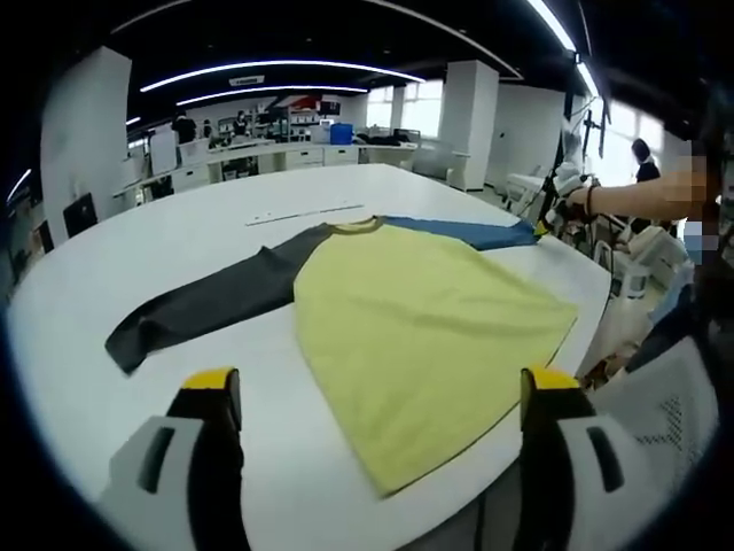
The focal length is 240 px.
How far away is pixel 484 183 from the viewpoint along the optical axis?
4.765m

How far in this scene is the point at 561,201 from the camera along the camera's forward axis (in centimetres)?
38.5

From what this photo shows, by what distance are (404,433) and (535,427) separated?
0.134 meters

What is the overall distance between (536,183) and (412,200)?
6.223ft

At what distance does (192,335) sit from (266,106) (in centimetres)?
713.4

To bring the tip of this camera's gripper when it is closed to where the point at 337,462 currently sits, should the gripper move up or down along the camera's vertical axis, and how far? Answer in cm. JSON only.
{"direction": "down", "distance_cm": 9.8}

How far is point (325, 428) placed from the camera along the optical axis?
0.164 meters

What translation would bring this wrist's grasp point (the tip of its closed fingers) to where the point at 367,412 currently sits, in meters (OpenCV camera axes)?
(-0.006, 0.072, 0.055)

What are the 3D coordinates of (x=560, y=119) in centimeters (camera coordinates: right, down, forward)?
(344.8, -281.7, 292.2)

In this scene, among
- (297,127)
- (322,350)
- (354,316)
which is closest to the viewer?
(322,350)

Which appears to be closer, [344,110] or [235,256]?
[235,256]

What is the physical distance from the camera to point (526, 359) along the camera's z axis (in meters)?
0.230

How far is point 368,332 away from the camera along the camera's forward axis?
10.12 inches

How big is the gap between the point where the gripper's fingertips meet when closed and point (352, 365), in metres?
0.107

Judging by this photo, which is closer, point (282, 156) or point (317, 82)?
point (282, 156)

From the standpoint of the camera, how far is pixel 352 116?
6.290 meters

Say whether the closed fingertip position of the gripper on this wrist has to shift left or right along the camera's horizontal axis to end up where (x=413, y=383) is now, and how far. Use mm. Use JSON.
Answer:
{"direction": "right", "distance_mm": 35}

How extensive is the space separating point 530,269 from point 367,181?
2.071 feet

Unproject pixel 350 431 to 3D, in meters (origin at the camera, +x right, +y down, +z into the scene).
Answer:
(-0.023, 0.132, 0.164)

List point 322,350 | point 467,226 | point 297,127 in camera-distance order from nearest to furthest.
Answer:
point 322,350 < point 467,226 < point 297,127

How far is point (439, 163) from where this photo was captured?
2.754 metres

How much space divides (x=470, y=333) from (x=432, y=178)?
2829 mm

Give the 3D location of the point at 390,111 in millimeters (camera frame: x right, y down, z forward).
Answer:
(335, -4275, 5602)

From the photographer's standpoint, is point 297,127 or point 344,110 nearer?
point 297,127

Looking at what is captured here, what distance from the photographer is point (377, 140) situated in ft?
8.822

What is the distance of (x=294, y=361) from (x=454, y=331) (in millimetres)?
180

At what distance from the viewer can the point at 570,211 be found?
0.374m
